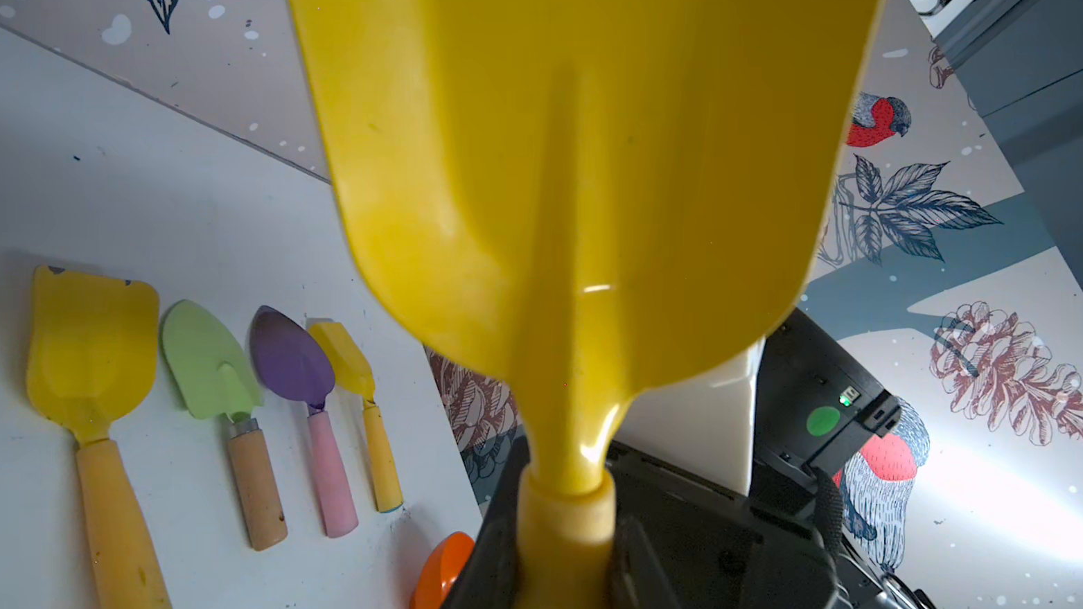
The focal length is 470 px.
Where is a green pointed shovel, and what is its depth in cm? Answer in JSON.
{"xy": [206, 358], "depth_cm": 35.7}
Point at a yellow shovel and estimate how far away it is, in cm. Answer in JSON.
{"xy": [95, 314], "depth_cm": 28.7}
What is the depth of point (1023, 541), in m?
0.663
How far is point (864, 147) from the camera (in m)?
0.735
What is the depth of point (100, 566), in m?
0.243
